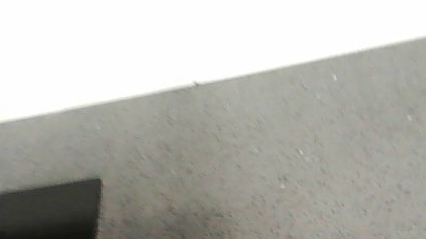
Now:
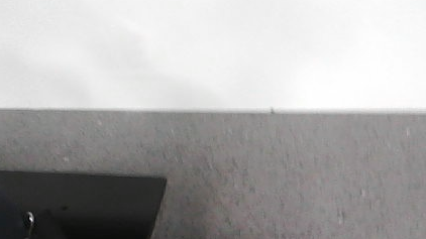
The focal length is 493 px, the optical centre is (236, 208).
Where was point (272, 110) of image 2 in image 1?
[195, 83]
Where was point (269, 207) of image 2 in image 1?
[209, 186]
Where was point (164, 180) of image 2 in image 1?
[97, 180]
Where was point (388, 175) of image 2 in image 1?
[322, 128]
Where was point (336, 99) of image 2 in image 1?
[257, 58]
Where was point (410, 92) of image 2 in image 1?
[329, 35]
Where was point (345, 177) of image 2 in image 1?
[281, 139]
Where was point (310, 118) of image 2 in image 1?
[235, 83]
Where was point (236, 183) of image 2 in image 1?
[173, 168]
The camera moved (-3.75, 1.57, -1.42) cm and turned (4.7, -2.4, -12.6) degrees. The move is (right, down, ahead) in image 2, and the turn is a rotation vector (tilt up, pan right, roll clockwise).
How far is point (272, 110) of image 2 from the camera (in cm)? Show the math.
Match in image 1: (195, 83)
Lens distortion: small
Corrected for the turn = (195, 83) rotated by (-4.7, 2.4, 12.6) degrees = (239, 122)
Parallax in x = 239 - 272 = -33 px
Pixels from centre = 239 - 236 = 3 px
Depth = (focal length × move right - pixels from centre × move ahead) / parallax = (493 × (-3.75) - 3 × (-1.42)) / (-33) = (-1848.75 - (-4.26)) / (-33) = -1844.49 / (-33) = 55.9 cm
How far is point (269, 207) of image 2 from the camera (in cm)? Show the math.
Match in image 1: (209, 186)
Lens distortion: small
Corrected for the turn = (209, 186) rotated by (-4.7, 2.4, 12.6) degrees = (231, 223)
Parallax in x = 231 - 269 = -38 px
Pixels from centre = 231 - 236 = -5 px
Depth = (focal length × move right - pixels from centre × move ahead) / parallax = (493 × (-3.75) - (-5) × (-1.42)) / (-38) = (-1848.75 - 7.1) / (-38) = -1855.85 / (-38) = 48.8 cm
